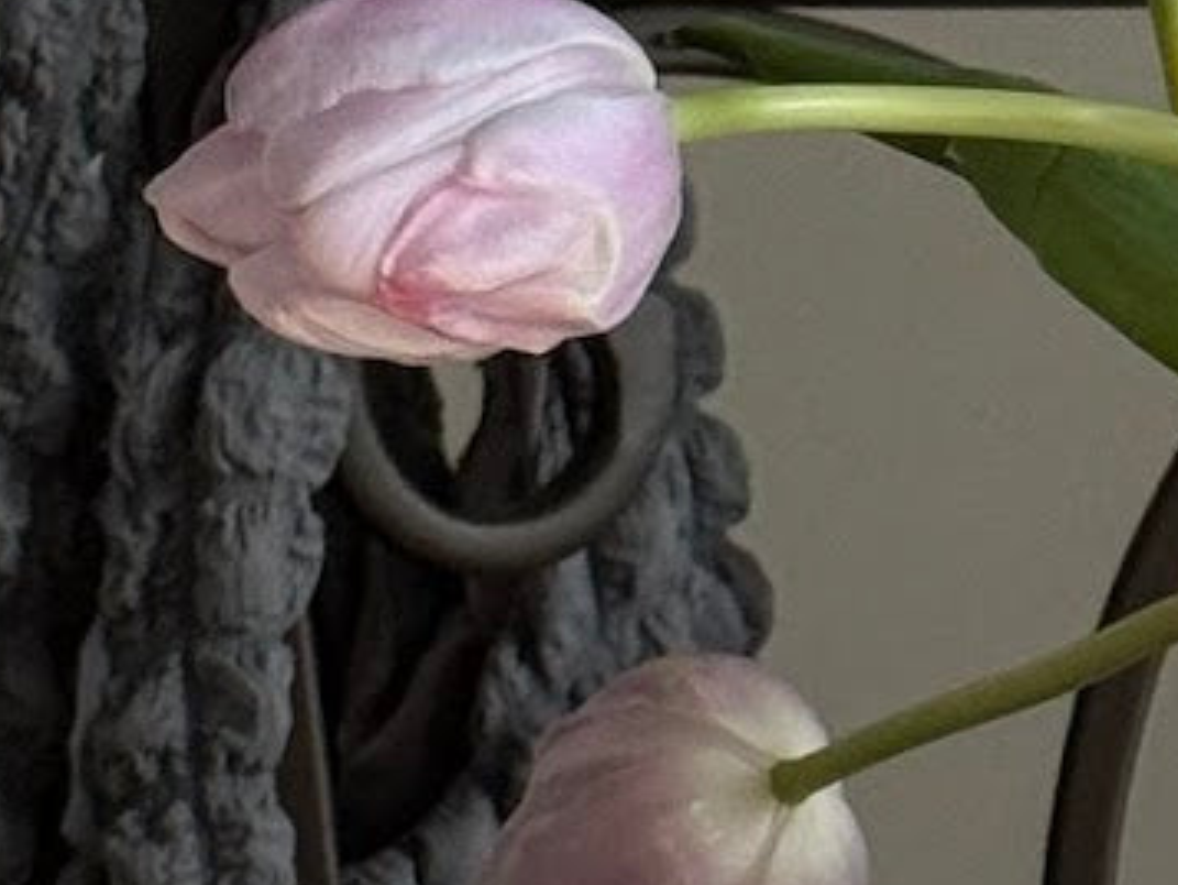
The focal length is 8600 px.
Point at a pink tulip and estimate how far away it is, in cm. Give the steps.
Position in the image: (437, 173)
Endpoints: (150, 193), (671, 153)
Apparent span = √((671 − 150)² + (193 − 153)²) = 523 px
Actual span ≈ 5.7 cm
Depth = focal length × actual span / apparent span = 8600 × 5.7 / 523 = 93.7 cm
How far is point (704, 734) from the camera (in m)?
1.113
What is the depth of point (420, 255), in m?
0.942
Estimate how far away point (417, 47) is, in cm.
93.8
